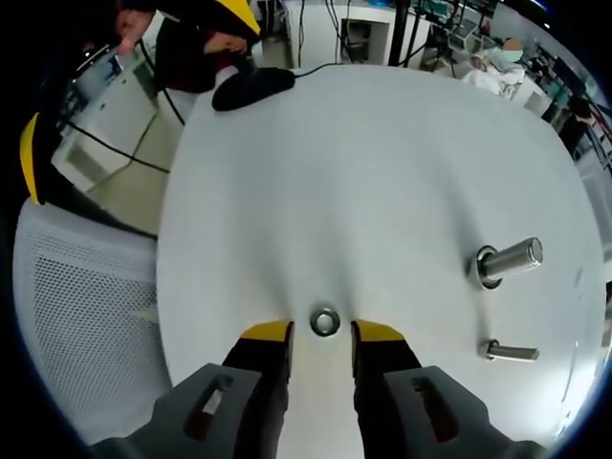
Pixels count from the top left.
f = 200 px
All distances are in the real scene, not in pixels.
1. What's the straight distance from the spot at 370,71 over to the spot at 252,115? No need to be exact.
around 19 centimetres
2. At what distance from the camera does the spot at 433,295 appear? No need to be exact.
around 12 centimetres
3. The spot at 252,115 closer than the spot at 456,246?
no
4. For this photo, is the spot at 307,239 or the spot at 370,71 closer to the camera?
the spot at 307,239
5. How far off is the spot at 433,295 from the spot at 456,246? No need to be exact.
around 5 centimetres
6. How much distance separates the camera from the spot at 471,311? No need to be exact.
around 11 centimetres
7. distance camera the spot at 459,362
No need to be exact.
around 10 centimetres
